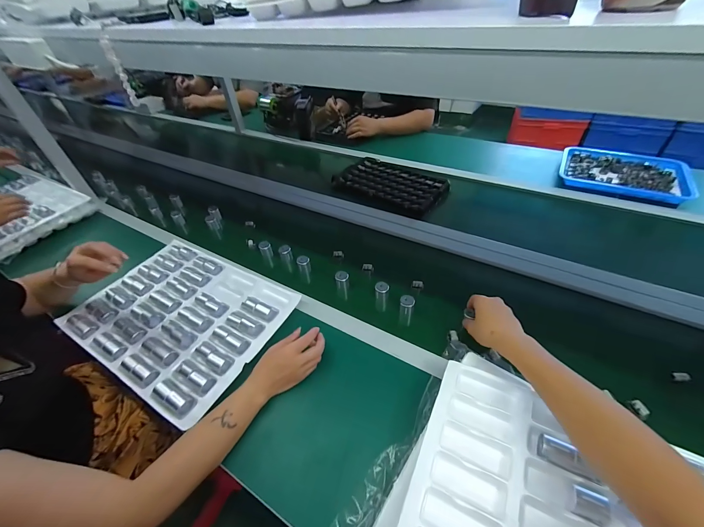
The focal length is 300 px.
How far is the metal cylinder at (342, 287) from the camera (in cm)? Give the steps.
Endpoints: (342, 270), (342, 299)
True size: about 6.8 cm
Size in pixels = 299 - 270 = 29 px
Distance from the camera = focal length * true size / size in pixels = 300 * 6.8 / 29 = 70.3 cm
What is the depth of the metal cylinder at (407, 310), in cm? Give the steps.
Endpoints: (408, 294), (404, 325)
True size: about 6.9 cm
Size in pixels = sqrt((408 - 404)^2 + (325 - 294)^2) = 31 px
Distance from the camera = focal length * true size / size in pixels = 300 * 6.9 / 31 = 66.8 cm
